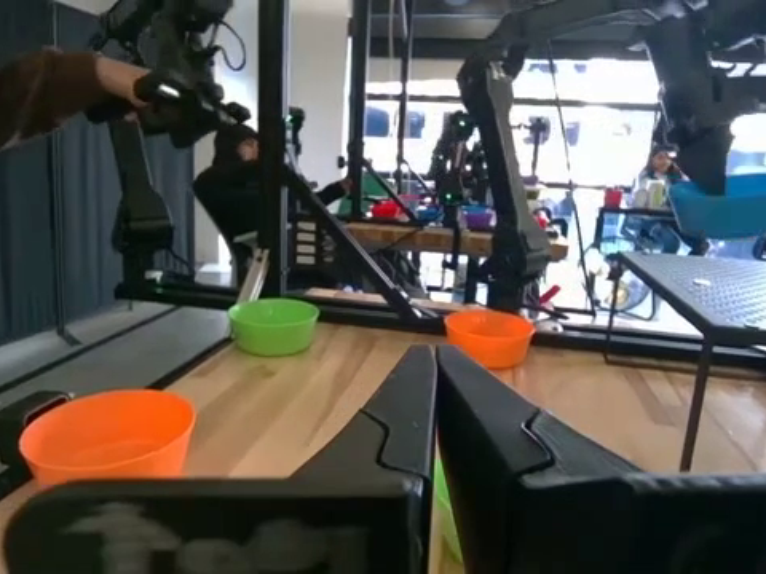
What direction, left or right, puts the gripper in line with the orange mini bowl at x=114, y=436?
Left.
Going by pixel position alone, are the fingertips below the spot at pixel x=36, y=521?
No.
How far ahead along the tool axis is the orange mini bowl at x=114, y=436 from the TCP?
26.1 centimetres.
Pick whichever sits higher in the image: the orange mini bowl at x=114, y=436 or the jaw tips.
The jaw tips.
